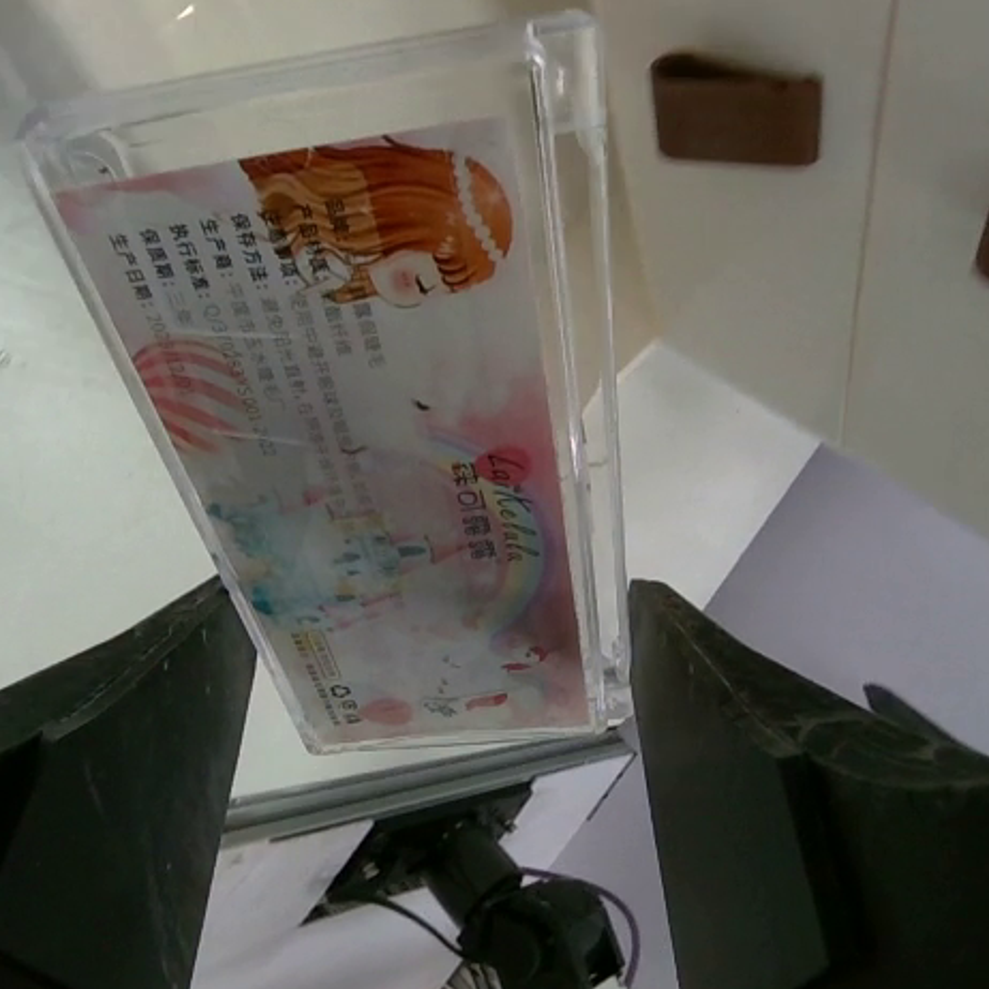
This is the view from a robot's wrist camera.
Prompt: The brown handle at 718,110 — real length? Roughly is fine. Answer in a sentence.
Response: Physically, the brown handle at 718,110 is about 0.04 meters in length.

Prompt: Camera-to-brown handle at 718,110 range? Roughly is fine. Answer in a sentence.
Response: Looking through the camera, the brown handle at 718,110 is about 0.18 meters away.

